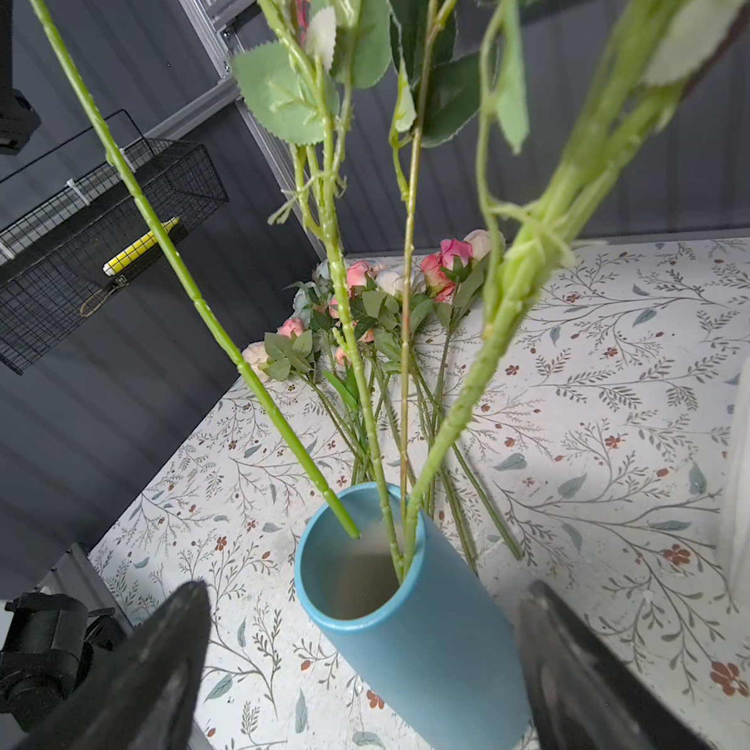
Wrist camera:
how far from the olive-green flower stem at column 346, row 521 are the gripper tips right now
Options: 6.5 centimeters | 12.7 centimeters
12.7 centimeters
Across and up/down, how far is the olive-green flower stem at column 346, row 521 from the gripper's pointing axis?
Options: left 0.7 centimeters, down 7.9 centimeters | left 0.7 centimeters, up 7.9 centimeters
left 0.7 centimeters, down 7.9 centimeters
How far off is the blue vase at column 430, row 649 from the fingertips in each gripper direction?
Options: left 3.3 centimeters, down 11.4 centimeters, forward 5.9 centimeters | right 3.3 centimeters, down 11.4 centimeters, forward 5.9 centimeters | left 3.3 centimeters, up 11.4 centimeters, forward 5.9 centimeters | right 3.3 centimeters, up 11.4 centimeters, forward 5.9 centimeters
right 3.3 centimeters, down 11.4 centimeters, forward 5.9 centimeters
